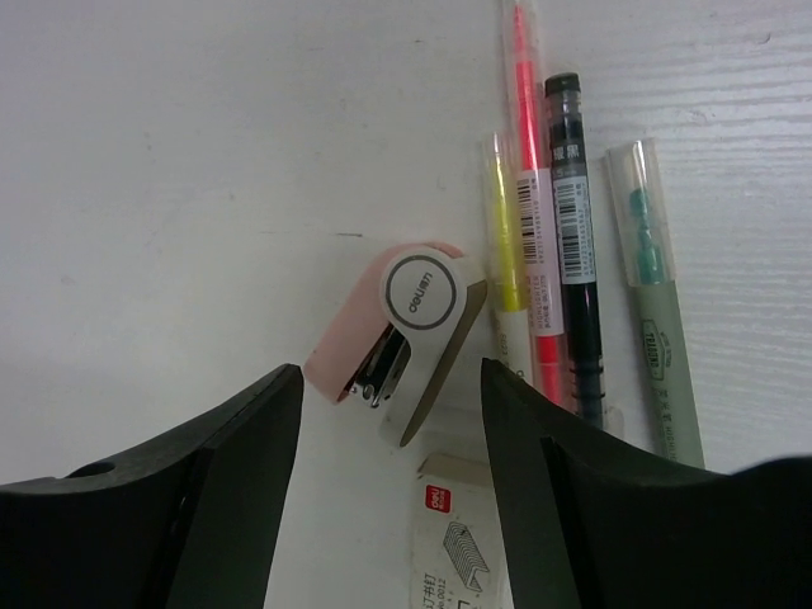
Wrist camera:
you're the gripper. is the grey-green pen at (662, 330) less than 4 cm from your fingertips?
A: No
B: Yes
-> A: No
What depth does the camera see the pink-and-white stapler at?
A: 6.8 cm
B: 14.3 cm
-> B: 14.3 cm
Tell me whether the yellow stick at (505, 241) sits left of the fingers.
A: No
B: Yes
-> A: No
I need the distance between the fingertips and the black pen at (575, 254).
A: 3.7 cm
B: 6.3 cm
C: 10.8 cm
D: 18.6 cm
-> B: 6.3 cm
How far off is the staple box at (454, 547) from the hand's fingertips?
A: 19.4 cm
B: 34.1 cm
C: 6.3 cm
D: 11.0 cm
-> C: 6.3 cm
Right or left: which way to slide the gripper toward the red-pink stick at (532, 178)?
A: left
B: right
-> B: right
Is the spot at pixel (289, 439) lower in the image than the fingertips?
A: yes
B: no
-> A: yes
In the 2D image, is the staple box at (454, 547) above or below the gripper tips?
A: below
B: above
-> A: below
